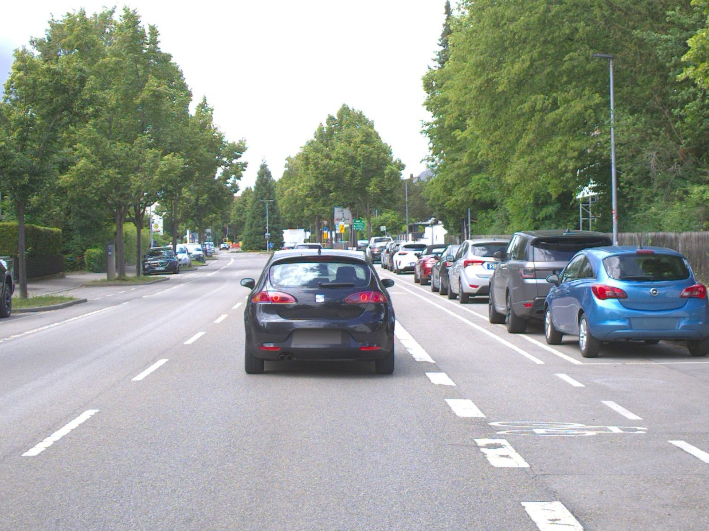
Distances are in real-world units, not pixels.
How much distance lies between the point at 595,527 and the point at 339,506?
5.05 feet

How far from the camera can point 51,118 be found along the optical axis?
4116cm

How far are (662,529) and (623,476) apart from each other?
1865mm

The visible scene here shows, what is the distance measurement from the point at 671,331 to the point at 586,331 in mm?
1669

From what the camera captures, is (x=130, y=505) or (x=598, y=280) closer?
(x=130, y=505)

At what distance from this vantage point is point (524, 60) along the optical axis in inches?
1706

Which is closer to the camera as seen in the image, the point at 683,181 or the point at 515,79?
the point at 683,181

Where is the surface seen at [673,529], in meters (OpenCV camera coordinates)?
(1.72, 1.42, 8.21)

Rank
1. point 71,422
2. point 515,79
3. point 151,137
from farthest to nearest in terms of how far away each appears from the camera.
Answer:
1. point 151,137
2. point 515,79
3. point 71,422

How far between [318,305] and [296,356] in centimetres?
63

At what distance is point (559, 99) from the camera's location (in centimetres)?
4473

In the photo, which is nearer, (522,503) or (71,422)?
(522,503)

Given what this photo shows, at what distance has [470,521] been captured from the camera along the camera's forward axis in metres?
8.34

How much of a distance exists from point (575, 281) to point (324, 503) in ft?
45.1

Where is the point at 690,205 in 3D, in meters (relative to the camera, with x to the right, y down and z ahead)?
(7.63, -1.35, 34.55)

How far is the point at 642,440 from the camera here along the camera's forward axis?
1188 cm

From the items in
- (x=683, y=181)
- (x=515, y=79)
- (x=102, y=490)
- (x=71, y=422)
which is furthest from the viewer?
(x=515, y=79)

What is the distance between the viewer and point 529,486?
958 cm

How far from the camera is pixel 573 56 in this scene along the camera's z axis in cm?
4376

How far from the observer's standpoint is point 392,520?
8466mm

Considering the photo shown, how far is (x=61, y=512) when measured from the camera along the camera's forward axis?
8645mm

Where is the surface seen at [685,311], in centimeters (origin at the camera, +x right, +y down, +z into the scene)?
(428, 60, 1971)

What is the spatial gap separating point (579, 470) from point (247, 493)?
7.83 feet
